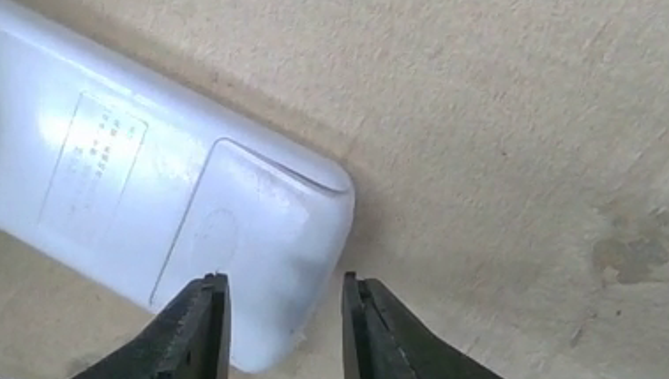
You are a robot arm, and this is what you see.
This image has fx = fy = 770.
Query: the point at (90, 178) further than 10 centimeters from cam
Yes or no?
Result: Yes.
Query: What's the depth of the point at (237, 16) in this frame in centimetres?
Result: 18.3
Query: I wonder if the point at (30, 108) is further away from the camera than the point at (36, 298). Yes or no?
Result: No.
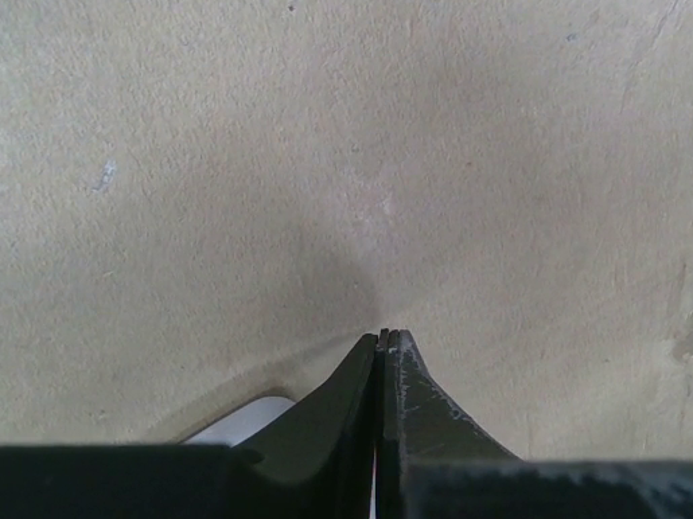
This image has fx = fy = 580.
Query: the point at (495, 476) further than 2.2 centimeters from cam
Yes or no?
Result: Yes.
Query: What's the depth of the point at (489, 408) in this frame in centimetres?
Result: 18.4
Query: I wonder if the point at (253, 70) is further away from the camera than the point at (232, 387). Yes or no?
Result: No.
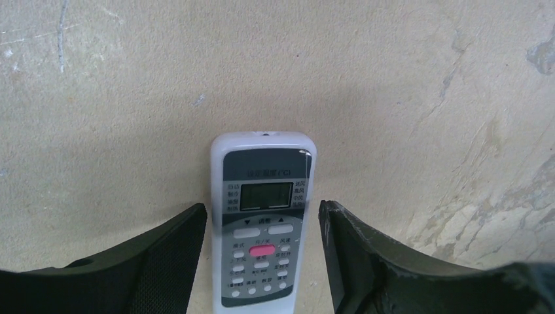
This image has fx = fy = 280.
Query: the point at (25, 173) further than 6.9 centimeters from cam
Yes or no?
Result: Yes.
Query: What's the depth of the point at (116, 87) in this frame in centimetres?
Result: 12.4
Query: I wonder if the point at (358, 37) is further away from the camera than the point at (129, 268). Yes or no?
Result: Yes.
